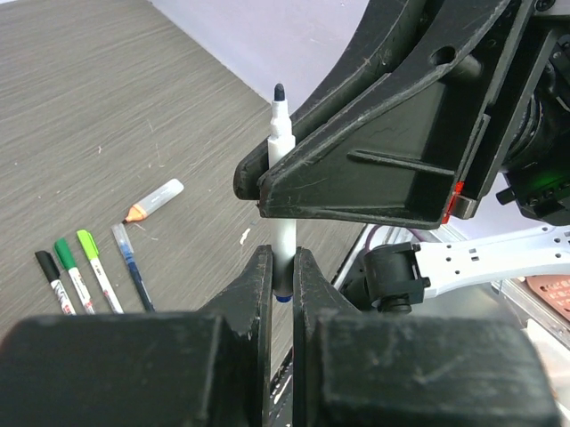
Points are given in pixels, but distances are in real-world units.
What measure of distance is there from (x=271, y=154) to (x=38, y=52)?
0.62 metres

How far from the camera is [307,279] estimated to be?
0.10m

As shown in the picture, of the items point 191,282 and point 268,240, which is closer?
point 191,282

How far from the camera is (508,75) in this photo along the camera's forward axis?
13.9 centimetres

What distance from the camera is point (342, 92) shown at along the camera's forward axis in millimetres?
132

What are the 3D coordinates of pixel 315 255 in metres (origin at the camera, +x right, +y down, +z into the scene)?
(0.050, 0.067, 0.573)

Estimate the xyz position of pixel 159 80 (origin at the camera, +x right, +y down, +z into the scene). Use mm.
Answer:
(-225, -242, 623)

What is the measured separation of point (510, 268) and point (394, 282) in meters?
0.14

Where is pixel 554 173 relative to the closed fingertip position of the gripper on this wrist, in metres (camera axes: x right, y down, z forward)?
(0.173, -0.043, 0.070)

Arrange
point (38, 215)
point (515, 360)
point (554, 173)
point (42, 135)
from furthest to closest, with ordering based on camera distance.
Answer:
point (42, 135) → point (38, 215) → point (554, 173) → point (515, 360)

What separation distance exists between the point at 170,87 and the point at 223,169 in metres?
0.19

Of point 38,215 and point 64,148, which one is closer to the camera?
point 38,215

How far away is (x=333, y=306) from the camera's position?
8.5cm

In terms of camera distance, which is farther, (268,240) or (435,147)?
(268,240)

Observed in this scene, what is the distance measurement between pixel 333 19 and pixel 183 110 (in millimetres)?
310

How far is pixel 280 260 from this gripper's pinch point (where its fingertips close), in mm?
19

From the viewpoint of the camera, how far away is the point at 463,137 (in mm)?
134

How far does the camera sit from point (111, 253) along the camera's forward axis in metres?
0.44

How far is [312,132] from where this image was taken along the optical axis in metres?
0.12

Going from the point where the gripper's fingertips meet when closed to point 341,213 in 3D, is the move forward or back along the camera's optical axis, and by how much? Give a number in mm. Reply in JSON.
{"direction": "back", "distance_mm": 24}

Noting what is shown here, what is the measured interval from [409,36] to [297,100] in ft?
2.05

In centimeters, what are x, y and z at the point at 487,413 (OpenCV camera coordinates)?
(1.7, 1.7, 3.0)

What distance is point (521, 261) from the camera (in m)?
0.41

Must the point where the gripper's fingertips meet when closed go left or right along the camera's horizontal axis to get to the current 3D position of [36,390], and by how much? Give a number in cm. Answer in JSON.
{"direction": "left", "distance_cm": 2.0}

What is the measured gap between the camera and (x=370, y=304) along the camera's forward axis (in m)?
0.49

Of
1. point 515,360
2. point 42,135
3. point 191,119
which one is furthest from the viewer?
point 191,119

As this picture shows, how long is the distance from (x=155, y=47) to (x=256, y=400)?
73.2 cm
